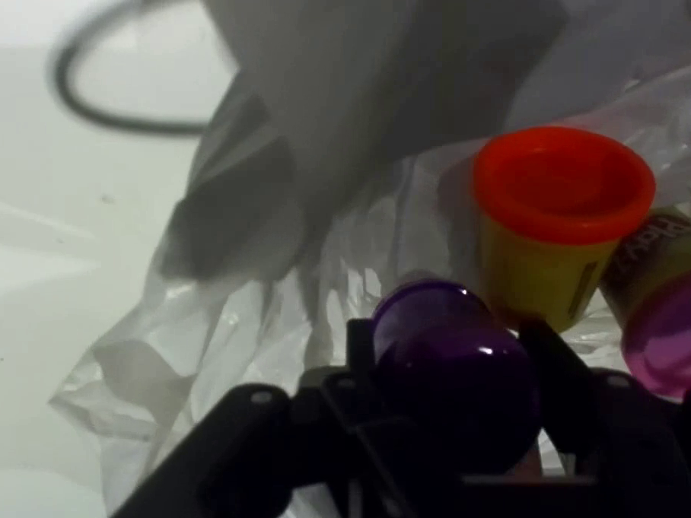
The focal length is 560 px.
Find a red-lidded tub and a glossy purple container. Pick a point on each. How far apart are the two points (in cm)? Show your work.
Red-lidded tub: pixel (562, 227), depth: about 14.5 cm
Glossy purple container: pixel (460, 380), depth: about 13.9 cm
Difference across the image: about 4.8 cm
Depth difference = 14.5 - 13.9 = 0.6 cm
Total distance = sqrt(difference across the image^2 + depth difference^2) = sqrt(4.8^2 + 0.6^2) = 4.8 cm
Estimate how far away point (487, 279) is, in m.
0.177
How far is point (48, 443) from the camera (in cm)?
28.1
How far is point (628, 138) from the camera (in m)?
0.178
